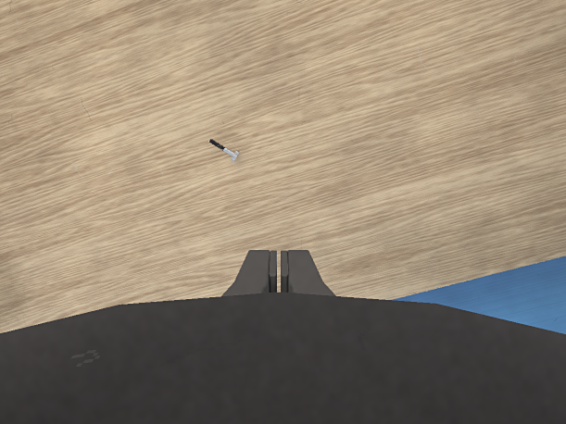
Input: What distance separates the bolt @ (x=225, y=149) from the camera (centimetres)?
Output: 34.8 centimetres
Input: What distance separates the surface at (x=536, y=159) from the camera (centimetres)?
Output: 36.0 centimetres
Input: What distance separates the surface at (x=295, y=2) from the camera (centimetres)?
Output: 31.0 centimetres
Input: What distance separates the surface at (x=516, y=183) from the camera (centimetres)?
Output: 36.9 centimetres
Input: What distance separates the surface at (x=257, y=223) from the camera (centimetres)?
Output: 38.5 centimetres
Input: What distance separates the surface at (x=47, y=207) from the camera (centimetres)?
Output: 37.9 centimetres
